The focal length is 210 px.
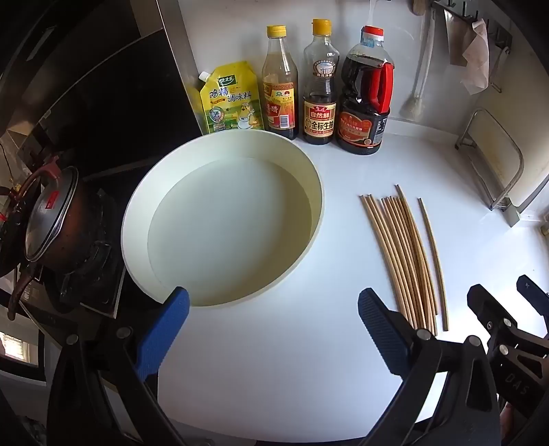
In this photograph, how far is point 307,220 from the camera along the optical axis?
0.29m

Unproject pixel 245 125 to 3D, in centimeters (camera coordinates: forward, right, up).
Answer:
(41.1, -6.1, 22.5)

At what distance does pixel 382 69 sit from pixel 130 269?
0.46 m

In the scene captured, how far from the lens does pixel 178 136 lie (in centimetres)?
39.0

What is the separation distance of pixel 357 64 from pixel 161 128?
396mm

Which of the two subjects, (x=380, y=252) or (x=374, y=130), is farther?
(x=374, y=130)

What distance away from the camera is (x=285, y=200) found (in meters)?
0.31

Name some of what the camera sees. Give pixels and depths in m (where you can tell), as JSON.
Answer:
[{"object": "yellow seasoning pouch", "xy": [232, 100], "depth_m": 0.378}, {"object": "lidded pot", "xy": [51, 220]}, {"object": "round cream basin", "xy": [240, 192], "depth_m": 0.327}]

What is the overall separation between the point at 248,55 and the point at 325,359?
1.712 ft

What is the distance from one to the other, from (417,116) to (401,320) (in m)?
0.51

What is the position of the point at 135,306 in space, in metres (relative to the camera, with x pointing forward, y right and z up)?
(0.271, -0.226, -0.125)

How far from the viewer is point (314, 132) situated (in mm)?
379

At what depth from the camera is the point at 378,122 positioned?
1.026 feet

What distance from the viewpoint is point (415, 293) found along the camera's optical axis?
239 mm

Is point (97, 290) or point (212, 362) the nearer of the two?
point (212, 362)

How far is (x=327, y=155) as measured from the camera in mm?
390

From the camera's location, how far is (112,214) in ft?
1.03

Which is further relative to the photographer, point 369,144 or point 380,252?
point 369,144
